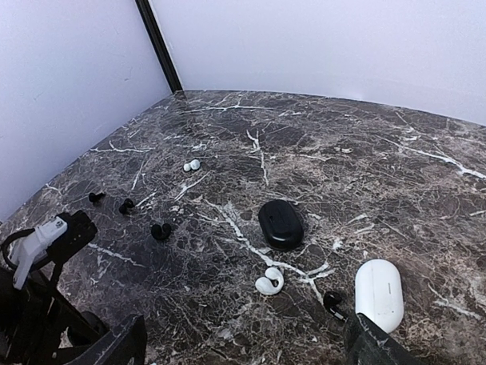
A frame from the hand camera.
Which lies at a greater distance from the gripper's fingertips, the glossy black charging case at column 280, row 226 or the tiny white earbud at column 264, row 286?
=> the glossy black charging case
Someone wants to drag the tiny white earbud to the white oval plastic case at column 378, row 292. Do they drag it right or left in the picture?
=> right
For moving the glossy black charging case at column 280, row 226 to the white oval plastic case at column 378, row 292, state the direction in the image: up or down.
=> down
